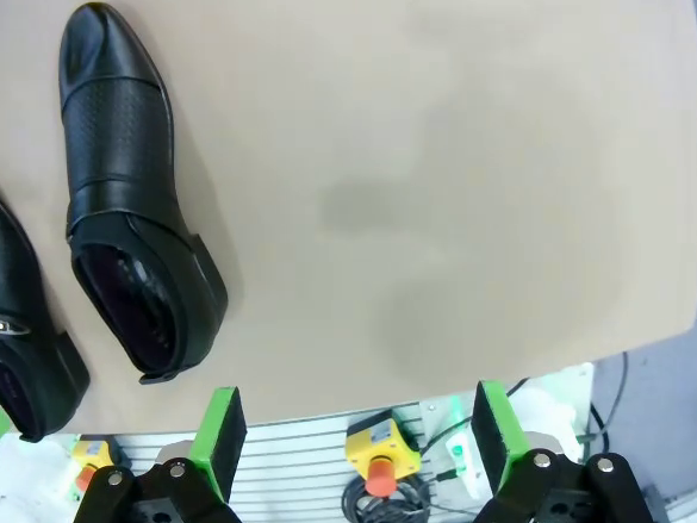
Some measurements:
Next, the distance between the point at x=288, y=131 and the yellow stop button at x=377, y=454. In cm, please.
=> Around 41.3 centimeters, point to point.
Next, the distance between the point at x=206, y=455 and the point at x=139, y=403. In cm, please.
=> Around 36.3 centimeters, point to point.
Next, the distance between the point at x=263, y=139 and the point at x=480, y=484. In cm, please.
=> Around 45.6 centimeters, point to point.
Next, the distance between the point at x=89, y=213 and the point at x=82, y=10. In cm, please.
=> Around 15.0 centimeters, point to point.
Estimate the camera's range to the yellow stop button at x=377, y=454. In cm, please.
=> I'd say 51.6 centimeters.
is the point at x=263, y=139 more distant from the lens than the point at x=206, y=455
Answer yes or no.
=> Yes.
